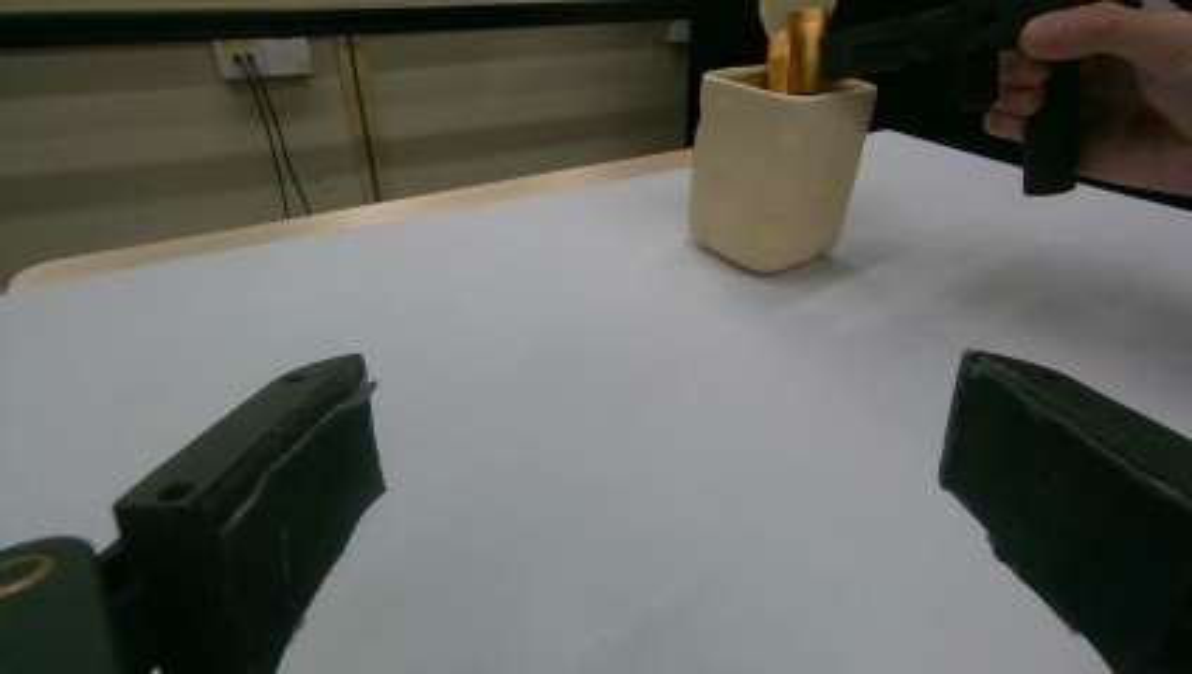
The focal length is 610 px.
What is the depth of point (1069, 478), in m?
0.067
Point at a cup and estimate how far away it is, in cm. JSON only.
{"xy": [771, 169], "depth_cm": 34.2}
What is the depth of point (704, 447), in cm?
25.8
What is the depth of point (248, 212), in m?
1.360
